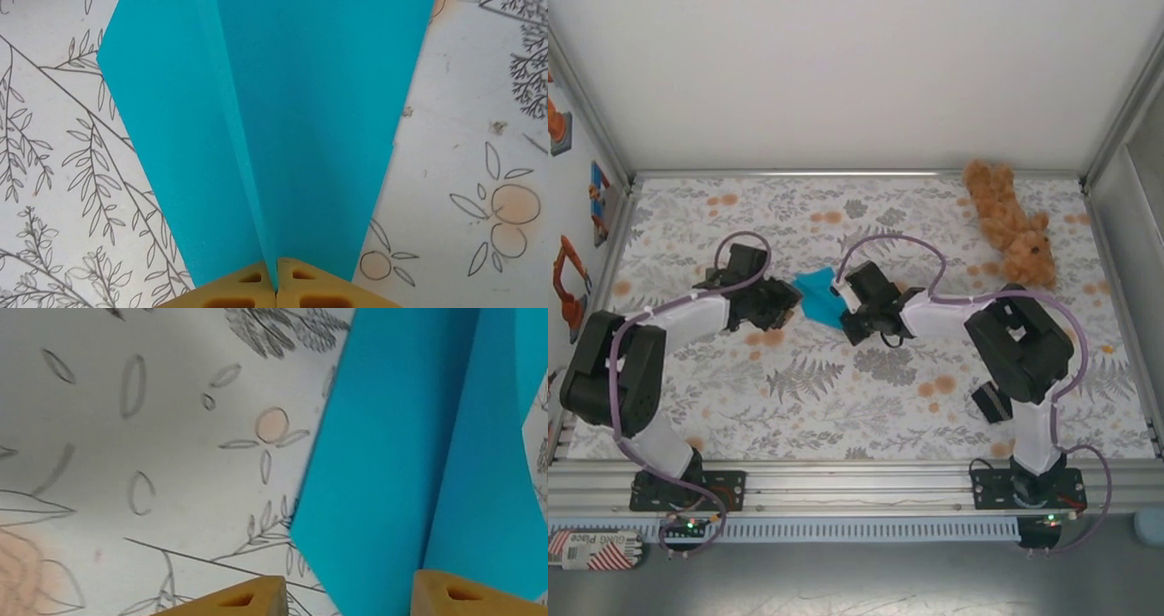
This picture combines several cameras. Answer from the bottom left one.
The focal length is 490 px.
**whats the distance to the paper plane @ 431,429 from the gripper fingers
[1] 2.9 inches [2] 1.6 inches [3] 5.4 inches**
1

